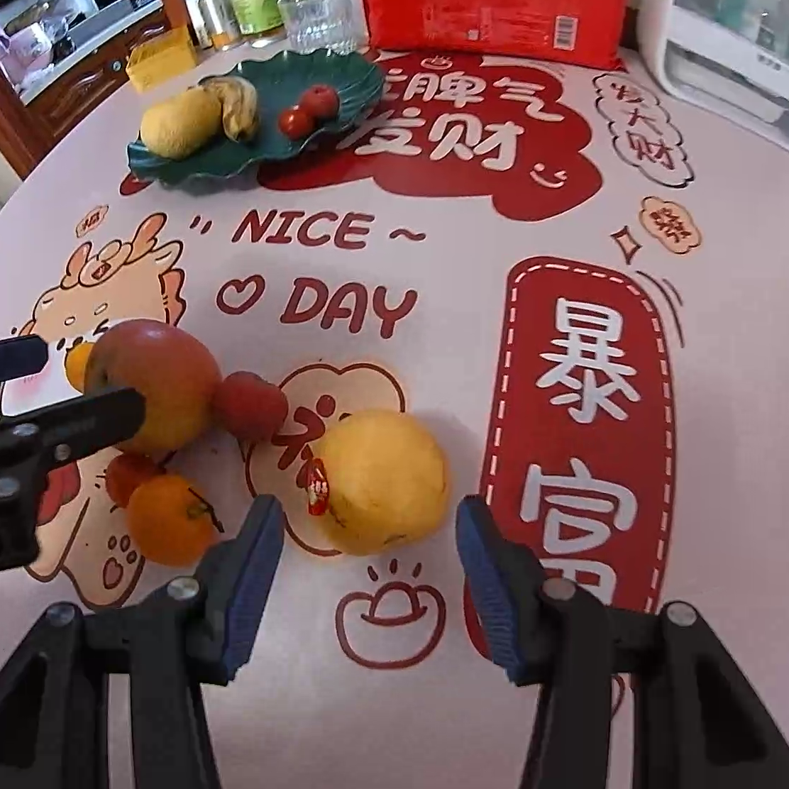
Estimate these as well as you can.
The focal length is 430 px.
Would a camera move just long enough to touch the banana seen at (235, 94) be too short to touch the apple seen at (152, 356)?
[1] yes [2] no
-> [2] no
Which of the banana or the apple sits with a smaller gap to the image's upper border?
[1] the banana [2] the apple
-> [1] the banana
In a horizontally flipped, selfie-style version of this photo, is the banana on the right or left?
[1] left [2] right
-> [2] right
